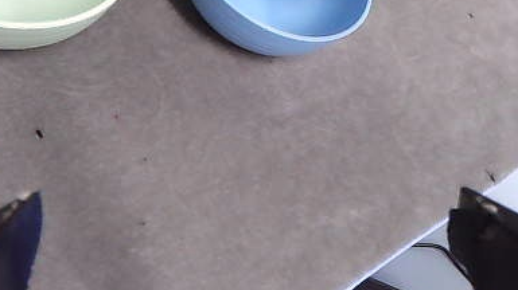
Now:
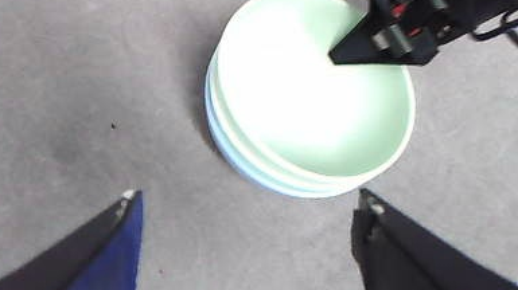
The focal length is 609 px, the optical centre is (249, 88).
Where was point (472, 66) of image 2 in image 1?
[430, 7]
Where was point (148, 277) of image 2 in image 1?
[102, 120]
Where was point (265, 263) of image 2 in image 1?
[232, 133]
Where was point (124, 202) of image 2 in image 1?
on the gripper
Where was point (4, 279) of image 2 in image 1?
on the gripper
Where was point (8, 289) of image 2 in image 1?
on the gripper
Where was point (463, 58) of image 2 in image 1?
out of view
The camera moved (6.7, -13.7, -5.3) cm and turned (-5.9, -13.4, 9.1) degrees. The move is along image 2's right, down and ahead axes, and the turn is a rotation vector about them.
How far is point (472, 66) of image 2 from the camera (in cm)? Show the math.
Same point in image 1: (430, 7)
Lens distortion: small
Without the rotation = (430, 7) rotated by (5.9, 13.4, -9.1) degrees = (583, -114)
Parallax in y = -114 − 66 = -180 px
Pixels from centre = -114 − 88 = -202 px
Depth = (focal length × move down − pixels from centre × move ahead) / parallax = (609 × (-13.7) − (-202) × (-5.3)) / (-180) = (-8343.3 − 1070.6) / (-180) = -9413.9 / (-180) = 52.3 cm
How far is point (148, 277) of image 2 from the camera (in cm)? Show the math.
Same point in image 1: (102, 120)
Lens distortion: small
Without the rotation = (102, 120) rotated by (5.9, 13.4, -9.1) degrees = (249, 68)
Parallax in y = 68 − 277 = -209 px
Pixels from centre = 68 − 88 = -20 px
Depth = (focal length × move down − pixels from centre × move ahead) / parallax = (609 × (-13.7) − (-20) × (-5.3)) / (-209) = (-8343.3 − 106) / (-209) = -8449.3 / (-209) = 40.4 cm
